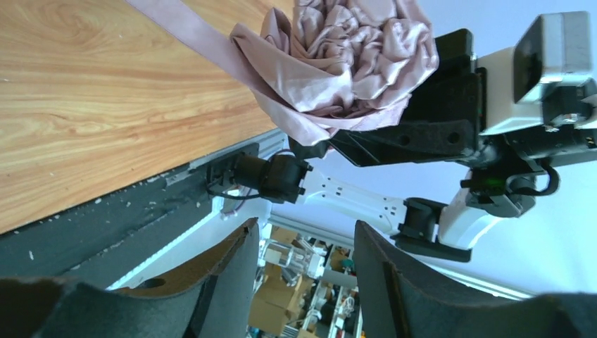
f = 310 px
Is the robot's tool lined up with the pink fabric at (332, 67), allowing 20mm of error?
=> No.
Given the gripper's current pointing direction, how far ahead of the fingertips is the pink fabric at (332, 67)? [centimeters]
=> 7.7
